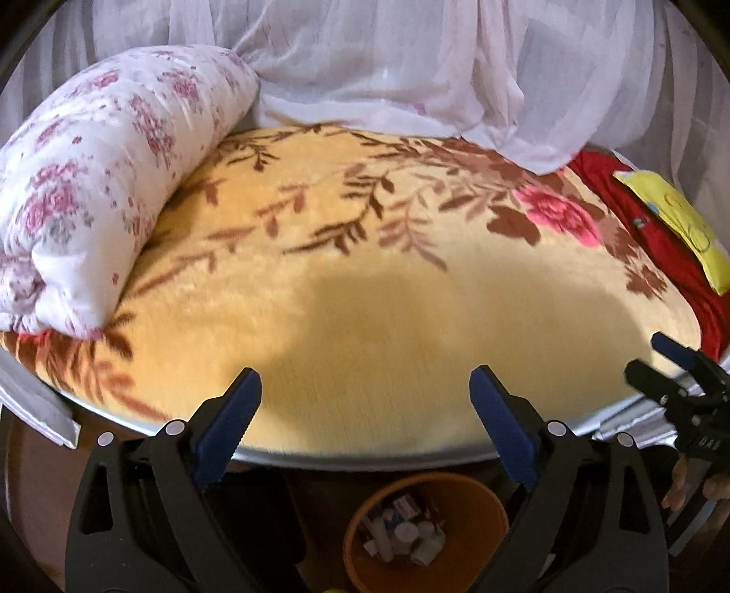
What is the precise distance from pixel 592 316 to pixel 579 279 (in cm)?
7.8

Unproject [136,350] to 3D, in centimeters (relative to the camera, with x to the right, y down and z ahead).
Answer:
(-18.7, 4.3, 16.7)

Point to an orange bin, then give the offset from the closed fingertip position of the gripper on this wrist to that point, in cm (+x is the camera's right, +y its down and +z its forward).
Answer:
(475, 497), offset (17.4, 29.1, 21.2)

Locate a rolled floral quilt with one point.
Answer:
(105,183)

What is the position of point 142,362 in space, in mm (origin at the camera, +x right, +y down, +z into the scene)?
(-177, 52, 164)

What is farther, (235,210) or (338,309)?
(235,210)

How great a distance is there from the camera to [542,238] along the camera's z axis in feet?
1.195

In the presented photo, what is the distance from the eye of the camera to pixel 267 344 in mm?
190

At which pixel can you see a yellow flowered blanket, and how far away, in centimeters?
(365, 283), 24.5 centimeters

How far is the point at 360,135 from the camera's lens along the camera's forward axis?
1.746 ft

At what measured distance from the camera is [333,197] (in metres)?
0.359

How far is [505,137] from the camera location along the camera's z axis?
537mm

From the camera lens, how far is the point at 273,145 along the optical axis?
493mm

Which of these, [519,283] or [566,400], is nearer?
[566,400]

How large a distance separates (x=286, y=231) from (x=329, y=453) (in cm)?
23.8

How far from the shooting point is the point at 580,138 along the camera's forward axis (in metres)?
0.451

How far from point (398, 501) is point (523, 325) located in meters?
0.471

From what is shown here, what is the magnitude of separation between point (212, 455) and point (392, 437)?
13.8cm

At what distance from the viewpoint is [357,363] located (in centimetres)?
19.0

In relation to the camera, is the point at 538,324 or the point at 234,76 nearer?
the point at 538,324
